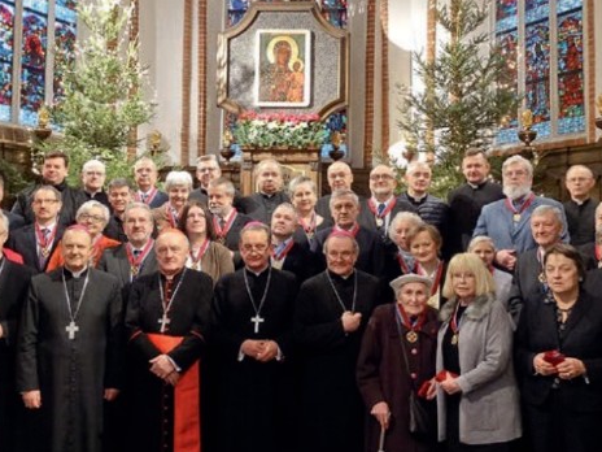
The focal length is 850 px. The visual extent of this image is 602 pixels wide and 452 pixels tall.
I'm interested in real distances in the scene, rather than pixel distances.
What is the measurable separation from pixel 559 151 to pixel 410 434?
8746mm

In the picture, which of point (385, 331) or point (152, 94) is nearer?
point (385, 331)

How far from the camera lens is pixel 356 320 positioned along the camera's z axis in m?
4.65

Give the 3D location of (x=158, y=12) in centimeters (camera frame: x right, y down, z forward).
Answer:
(-251, -377, 1501)

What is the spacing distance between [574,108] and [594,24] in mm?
1261

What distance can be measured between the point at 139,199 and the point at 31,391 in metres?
2.61

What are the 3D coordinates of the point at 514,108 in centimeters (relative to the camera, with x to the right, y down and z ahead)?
(272, -150, 1105)

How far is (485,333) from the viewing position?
14.0ft

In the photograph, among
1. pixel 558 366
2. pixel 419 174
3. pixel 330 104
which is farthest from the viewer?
pixel 330 104

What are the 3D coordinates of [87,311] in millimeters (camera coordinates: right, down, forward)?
(-1191, 475, 4723)

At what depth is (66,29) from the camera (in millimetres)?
14228

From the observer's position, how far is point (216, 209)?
19.8ft

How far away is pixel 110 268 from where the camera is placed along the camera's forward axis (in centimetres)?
518

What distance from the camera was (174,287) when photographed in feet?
15.9

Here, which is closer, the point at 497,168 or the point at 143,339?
the point at 143,339

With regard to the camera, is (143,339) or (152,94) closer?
(143,339)

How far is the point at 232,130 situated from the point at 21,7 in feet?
12.8

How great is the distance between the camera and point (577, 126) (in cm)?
1307

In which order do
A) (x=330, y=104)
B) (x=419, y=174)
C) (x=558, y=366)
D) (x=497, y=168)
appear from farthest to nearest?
1. (x=330, y=104)
2. (x=497, y=168)
3. (x=419, y=174)
4. (x=558, y=366)

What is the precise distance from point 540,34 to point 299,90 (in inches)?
155

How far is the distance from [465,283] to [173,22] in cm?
1180

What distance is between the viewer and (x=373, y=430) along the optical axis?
176 inches

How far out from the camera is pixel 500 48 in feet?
38.3
